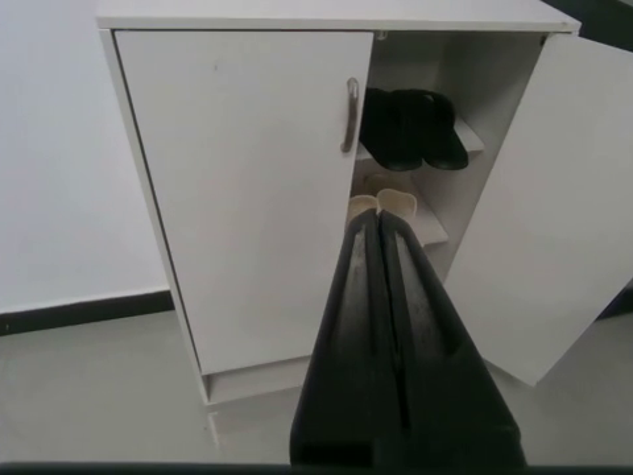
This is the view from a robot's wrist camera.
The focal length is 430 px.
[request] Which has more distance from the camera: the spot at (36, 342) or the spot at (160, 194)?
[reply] The spot at (36, 342)
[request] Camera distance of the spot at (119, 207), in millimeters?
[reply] 799 mm
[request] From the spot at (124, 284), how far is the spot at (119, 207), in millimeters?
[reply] 206 mm
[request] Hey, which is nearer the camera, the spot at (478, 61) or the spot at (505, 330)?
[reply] The spot at (478, 61)
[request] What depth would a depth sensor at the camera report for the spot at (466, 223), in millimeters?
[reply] 697 mm
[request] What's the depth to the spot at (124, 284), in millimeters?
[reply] 929 mm
